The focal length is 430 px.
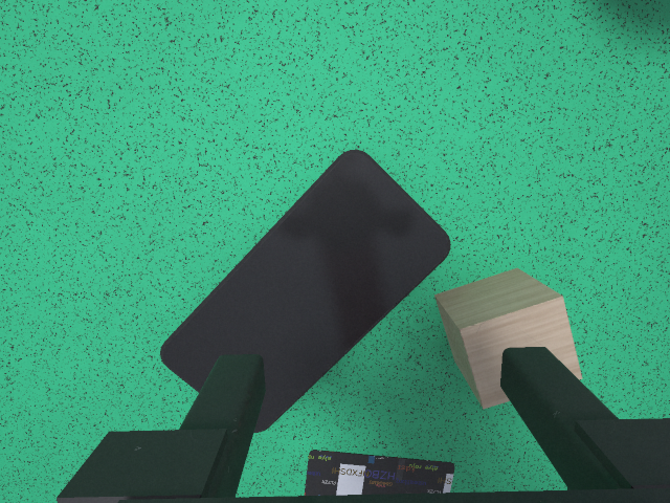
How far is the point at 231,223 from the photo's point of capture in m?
0.218

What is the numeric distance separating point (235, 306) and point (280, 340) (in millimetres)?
29

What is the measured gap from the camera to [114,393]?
0.239m

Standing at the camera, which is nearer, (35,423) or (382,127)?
(382,127)

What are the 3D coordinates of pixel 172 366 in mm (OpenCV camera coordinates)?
(-86, 61, 227)

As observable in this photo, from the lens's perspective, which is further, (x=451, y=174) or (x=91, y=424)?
(x=91, y=424)

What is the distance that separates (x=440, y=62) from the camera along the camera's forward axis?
20.2 cm

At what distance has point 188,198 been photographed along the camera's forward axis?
0.706ft

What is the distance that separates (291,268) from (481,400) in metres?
0.107

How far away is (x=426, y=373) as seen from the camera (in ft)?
0.782

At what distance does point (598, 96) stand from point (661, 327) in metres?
0.129

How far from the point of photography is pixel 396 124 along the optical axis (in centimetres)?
20.8

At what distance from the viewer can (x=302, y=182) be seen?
214mm

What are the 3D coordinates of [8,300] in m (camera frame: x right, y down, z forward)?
(-0.172, 0.026, 0.226)

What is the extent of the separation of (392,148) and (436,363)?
119 mm

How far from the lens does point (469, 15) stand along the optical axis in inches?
7.78
